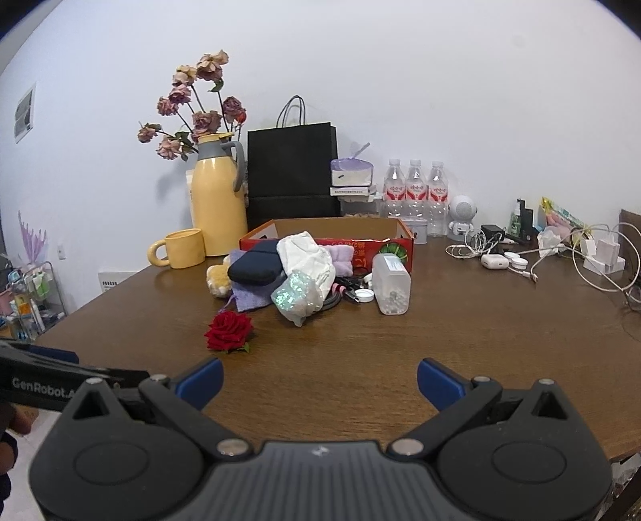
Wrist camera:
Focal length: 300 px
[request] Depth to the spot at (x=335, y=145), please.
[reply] Approximately 76.4 cm
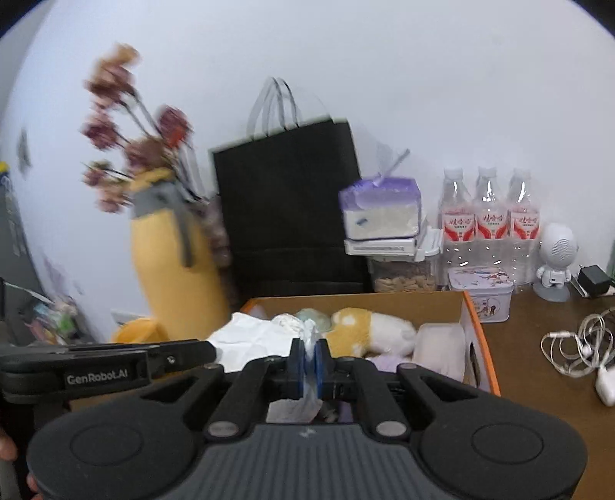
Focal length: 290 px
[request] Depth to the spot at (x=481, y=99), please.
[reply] Approximately 34.6 cm
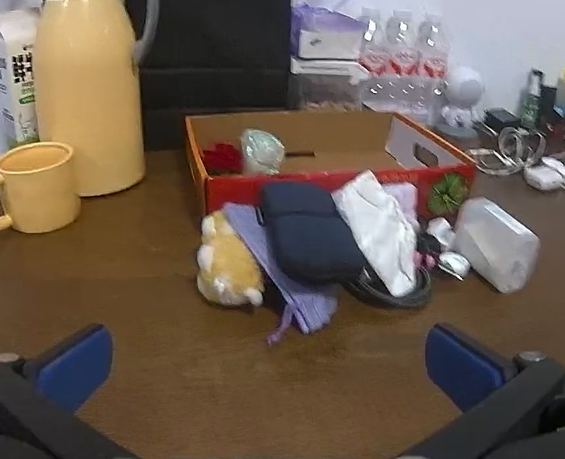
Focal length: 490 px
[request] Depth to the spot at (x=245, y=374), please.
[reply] Approximately 36.0 cm
